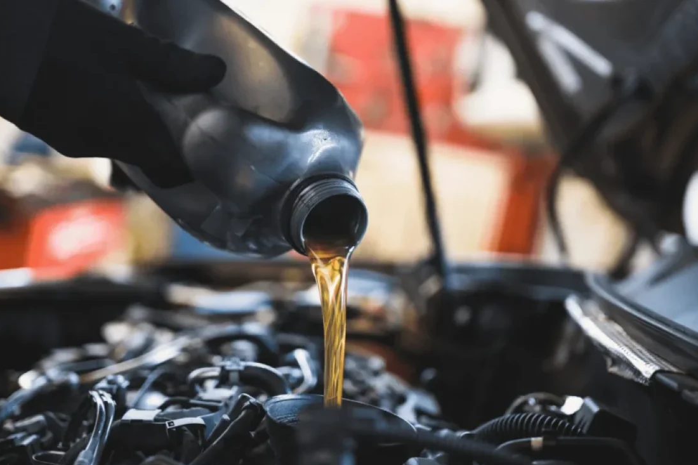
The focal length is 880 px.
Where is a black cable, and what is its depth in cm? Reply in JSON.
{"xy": [582, 144], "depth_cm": 108.4}
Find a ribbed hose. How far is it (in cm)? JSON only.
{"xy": [525, 427], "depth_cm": 60.9}
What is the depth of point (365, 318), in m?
1.202
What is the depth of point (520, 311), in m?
1.091
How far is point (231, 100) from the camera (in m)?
0.651
